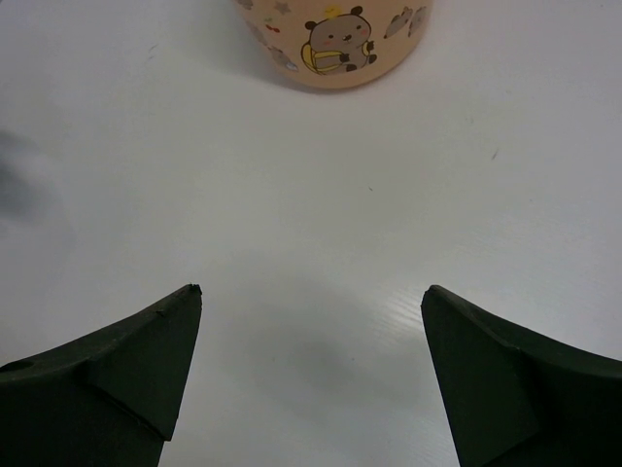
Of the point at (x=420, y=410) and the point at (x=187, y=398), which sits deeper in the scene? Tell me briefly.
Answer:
The point at (x=187, y=398) is further.
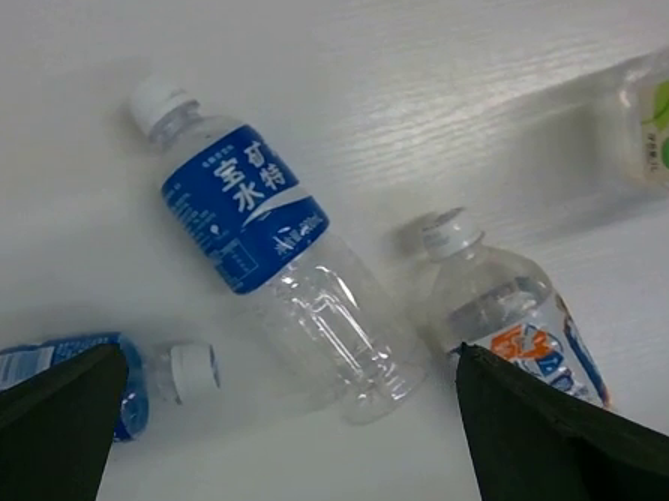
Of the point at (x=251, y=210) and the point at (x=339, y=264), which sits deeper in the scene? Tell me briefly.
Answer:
The point at (x=339, y=264) is further.
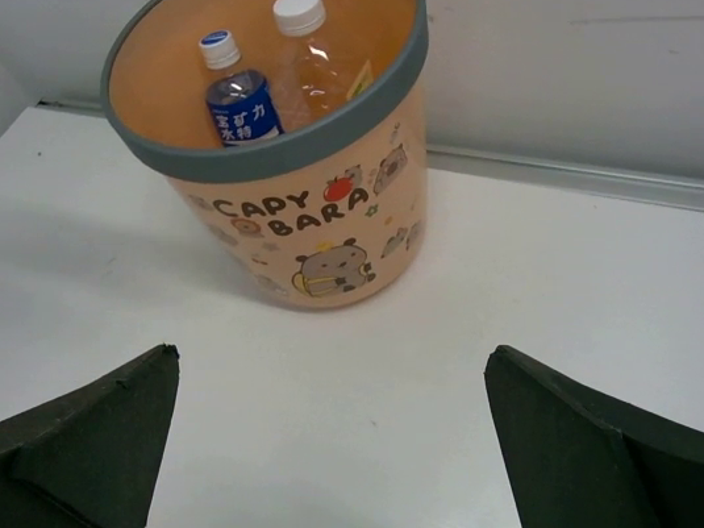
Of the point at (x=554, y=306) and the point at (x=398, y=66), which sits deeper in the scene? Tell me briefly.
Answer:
The point at (x=554, y=306) is further.
